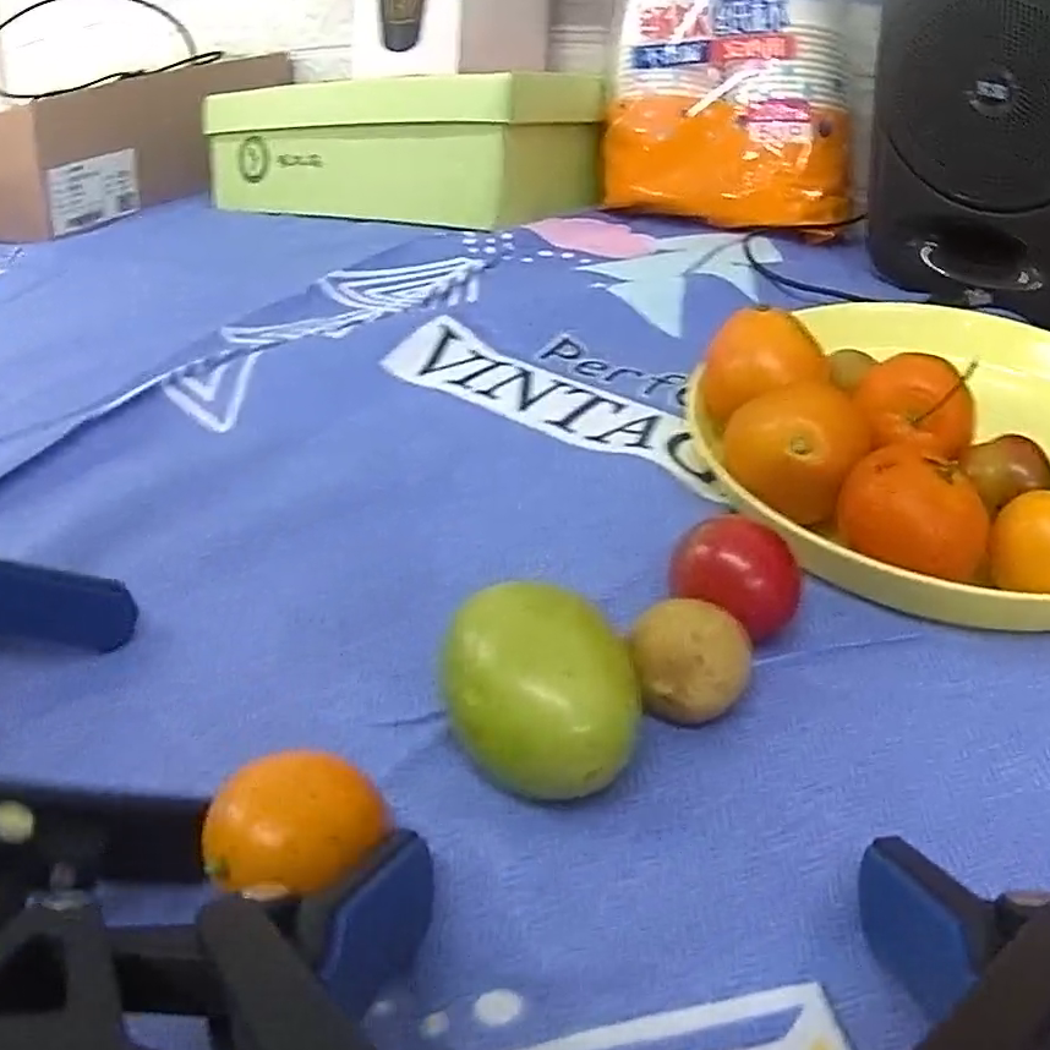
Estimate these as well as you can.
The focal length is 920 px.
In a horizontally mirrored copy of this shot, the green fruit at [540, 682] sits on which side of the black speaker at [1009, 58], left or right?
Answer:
right
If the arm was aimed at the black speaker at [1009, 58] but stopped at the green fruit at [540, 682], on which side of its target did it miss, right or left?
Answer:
left
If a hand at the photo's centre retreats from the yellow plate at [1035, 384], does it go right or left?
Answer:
left
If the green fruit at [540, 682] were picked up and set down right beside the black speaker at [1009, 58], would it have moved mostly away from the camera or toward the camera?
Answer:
away from the camera
